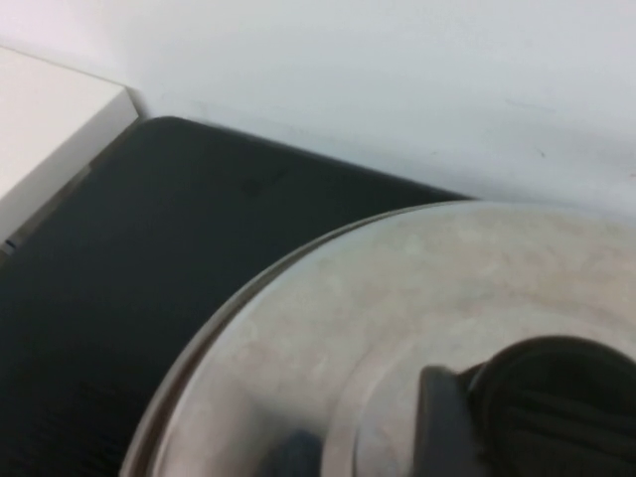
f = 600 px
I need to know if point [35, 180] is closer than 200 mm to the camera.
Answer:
no
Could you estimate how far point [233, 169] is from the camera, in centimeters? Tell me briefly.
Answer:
From the lens, point [233, 169] is about 36.0 cm away.
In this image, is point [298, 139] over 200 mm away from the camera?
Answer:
yes
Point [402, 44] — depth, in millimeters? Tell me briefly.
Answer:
From where the picture was taken, point [402, 44] is about 292 mm away.
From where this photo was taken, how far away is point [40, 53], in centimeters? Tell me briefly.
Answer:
The camera sees point [40, 53] at a depth of 44.8 cm.
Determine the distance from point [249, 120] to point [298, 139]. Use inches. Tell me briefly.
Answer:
The estimated distance from point [298, 139] to point [249, 120] is 1.4 in.
